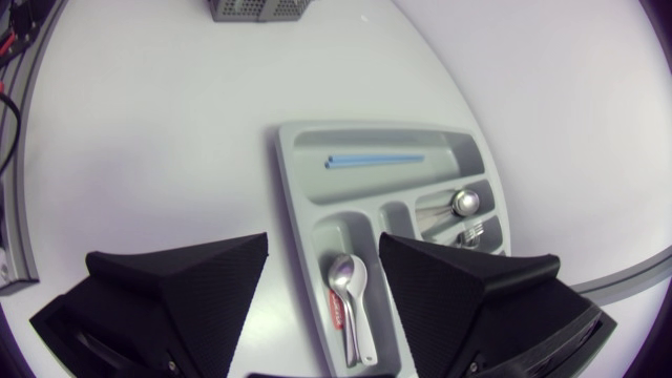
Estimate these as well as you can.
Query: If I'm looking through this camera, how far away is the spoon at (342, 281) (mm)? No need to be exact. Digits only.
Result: 211
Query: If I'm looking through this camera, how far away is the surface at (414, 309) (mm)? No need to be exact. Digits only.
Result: 74
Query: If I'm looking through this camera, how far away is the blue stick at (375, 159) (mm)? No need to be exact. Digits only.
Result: 293
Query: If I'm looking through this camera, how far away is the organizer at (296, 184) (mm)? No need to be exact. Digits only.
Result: 197
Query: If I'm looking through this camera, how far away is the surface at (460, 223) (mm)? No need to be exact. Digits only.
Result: 314
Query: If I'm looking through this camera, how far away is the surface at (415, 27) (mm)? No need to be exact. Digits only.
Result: 613
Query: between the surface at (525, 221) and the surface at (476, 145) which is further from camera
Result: surface at (525, 221)
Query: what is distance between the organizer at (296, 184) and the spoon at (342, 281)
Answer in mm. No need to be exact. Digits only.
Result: 103
